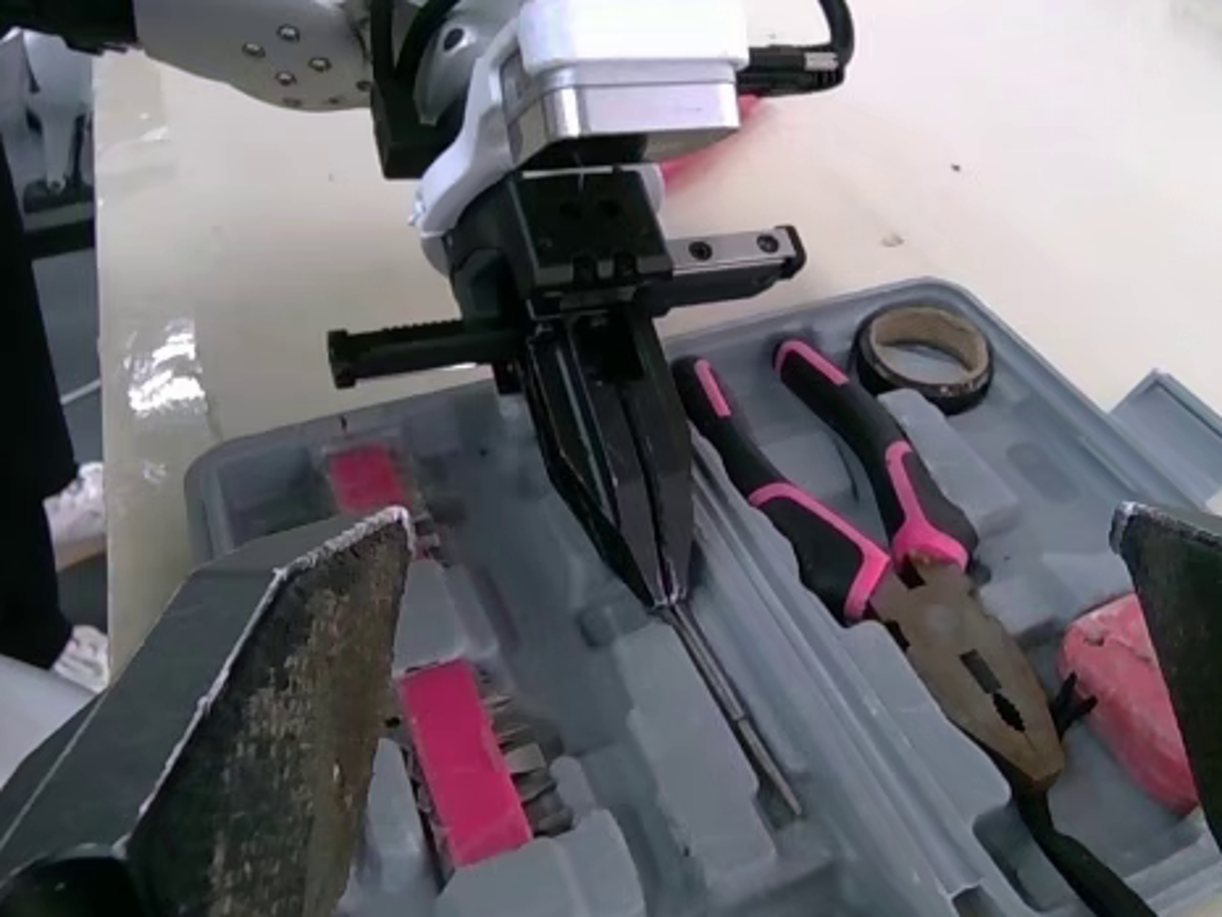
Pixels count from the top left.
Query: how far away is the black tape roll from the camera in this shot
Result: 331mm
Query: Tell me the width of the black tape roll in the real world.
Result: 42mm
